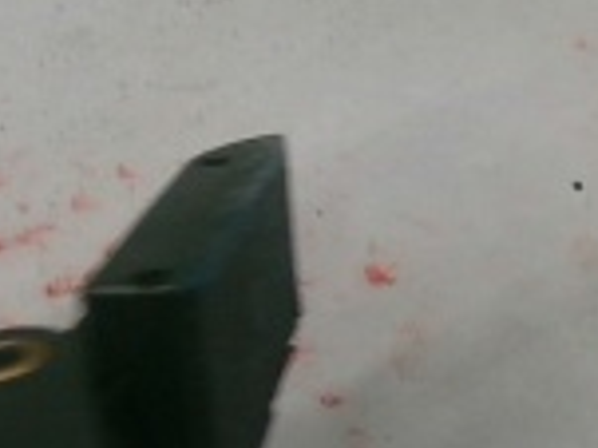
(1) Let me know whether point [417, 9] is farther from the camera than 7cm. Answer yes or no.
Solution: yes
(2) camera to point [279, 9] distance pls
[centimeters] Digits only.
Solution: 16.4
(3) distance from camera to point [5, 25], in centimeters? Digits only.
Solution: 16.0
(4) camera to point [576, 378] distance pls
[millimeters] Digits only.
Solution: 122
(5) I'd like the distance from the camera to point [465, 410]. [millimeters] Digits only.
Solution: 119
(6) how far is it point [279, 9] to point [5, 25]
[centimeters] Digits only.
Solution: 4.6
